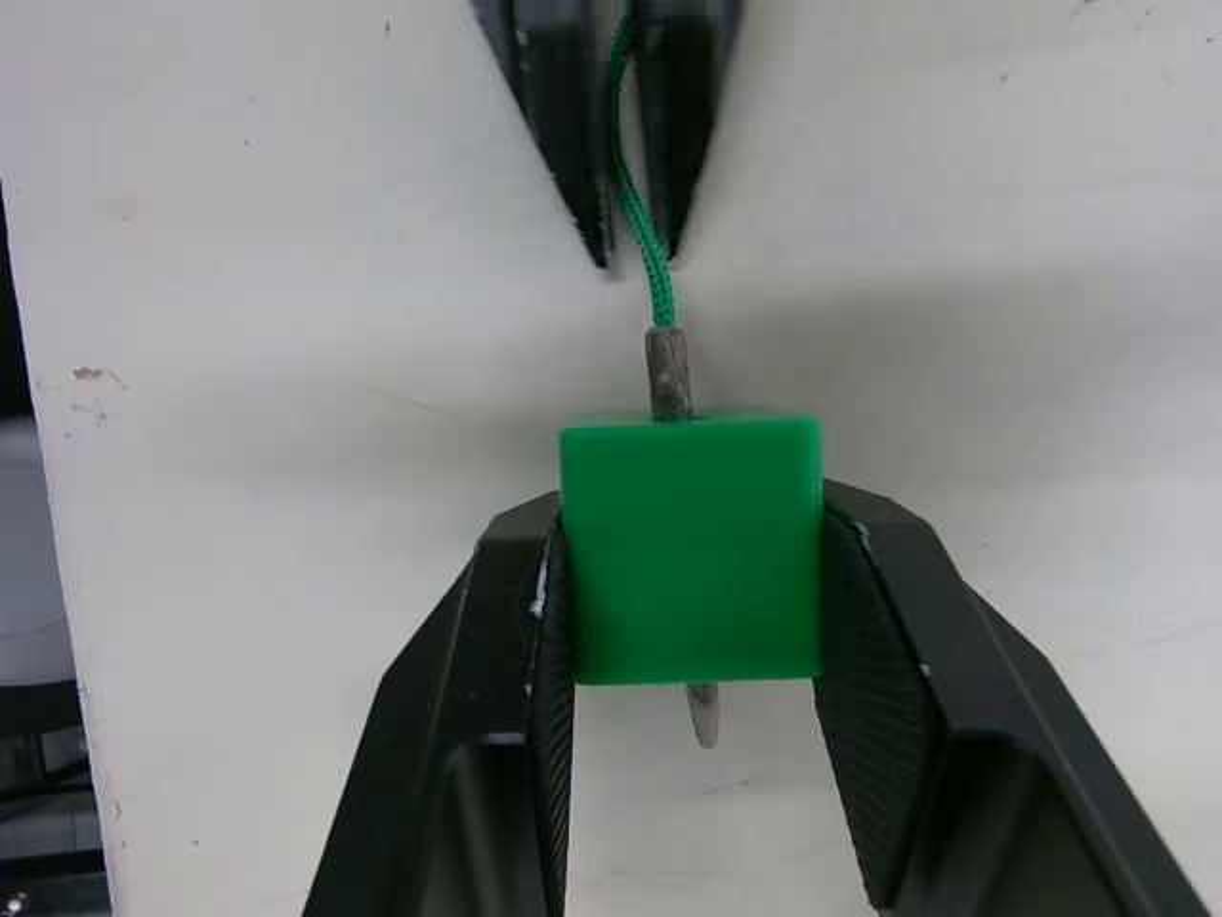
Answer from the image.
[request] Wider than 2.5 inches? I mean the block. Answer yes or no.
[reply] No
